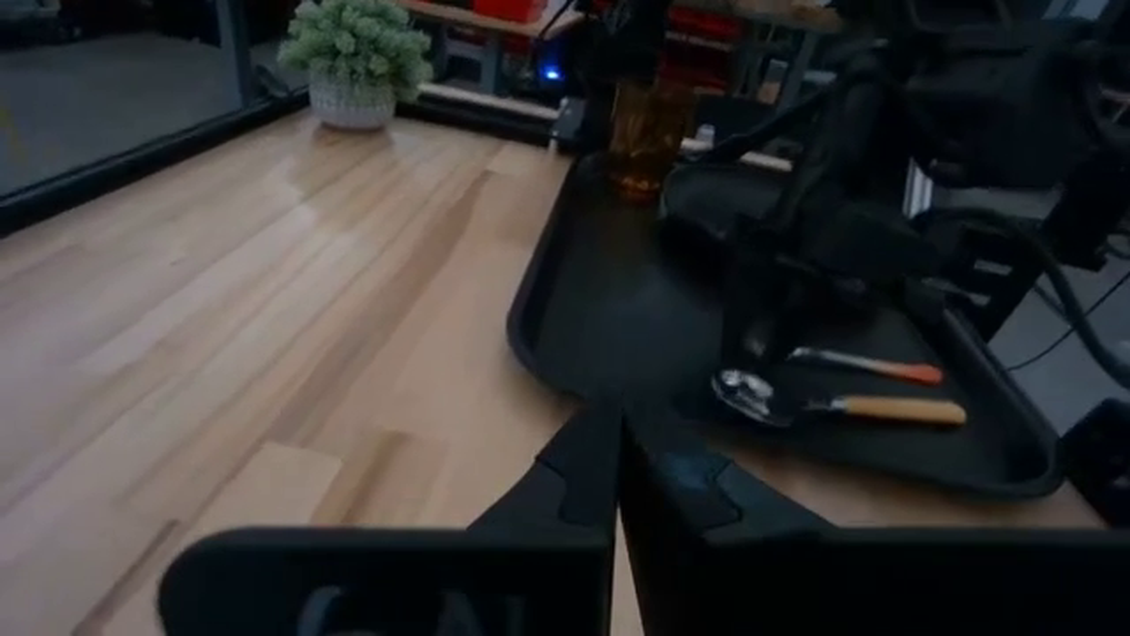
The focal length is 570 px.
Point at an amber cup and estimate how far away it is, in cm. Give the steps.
Position in the image: (654, 112)
Endpoints: (614, 138), (679, 144)
Size in pixels = sqrt((679 - 614)**2 + (144 - 138)**2) = 65 px
Physical size ~ 7.2 cm
Distance from the camera = focal length * physical size / size in pixels = 570 * 7.2 / 65 = 63.1 cm
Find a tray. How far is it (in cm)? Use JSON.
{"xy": [613, 324], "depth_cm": 41.5}
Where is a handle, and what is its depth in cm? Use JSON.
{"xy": [940, 412], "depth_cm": 37.9}
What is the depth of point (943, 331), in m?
0.47
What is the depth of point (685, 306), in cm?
45.4
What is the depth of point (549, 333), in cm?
39.2
